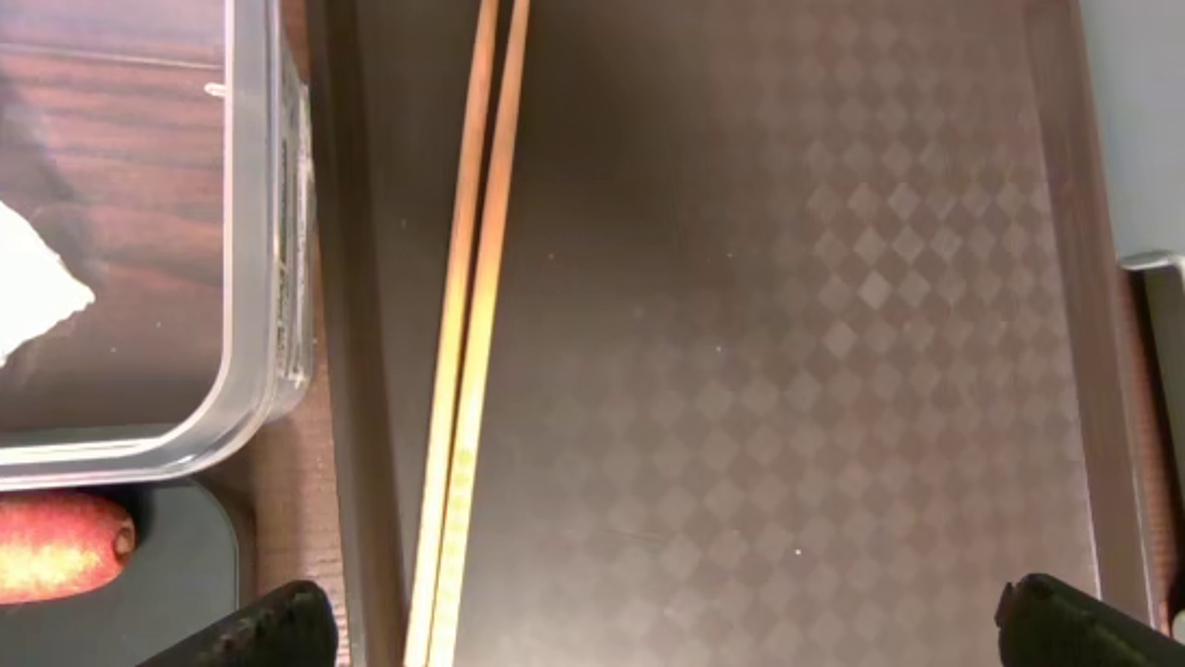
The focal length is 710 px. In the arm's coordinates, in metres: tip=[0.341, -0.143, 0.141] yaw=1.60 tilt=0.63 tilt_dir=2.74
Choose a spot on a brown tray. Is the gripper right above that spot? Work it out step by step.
Brown tray: pixel (821, 411)
Going straight down, the gripper lands at: (536, 509)
Offset right in the picture ≈ 0.104 m
Offset up in the picture ≈ 0.035 m
Picture right, in the arm's axes = (cos(yaw), sin(yaw)) = (cos(1.60), sin(1.60)) = (-0.029, 1.000)
Picture up, in the arm's axes = (-sin(yaw), cos(yaw)) = (-1.000, -0.029)
Move = offset right * picture right + offset up * picture up = 0.104 * (-0.029, 1.000) + 0.035 * (-1.000, -0.029) = (-0.038, 0.103) m
Goal = tip + move = (0.341, -0.143) + (-0.038, 0.103) = (0.303, -0.040) m
Distance to move = sqrt((-0.038)^2 + 0.103^2) = 0.110 m
Lined up (within 0.02 m)? 0.110 >= 0.02, so no
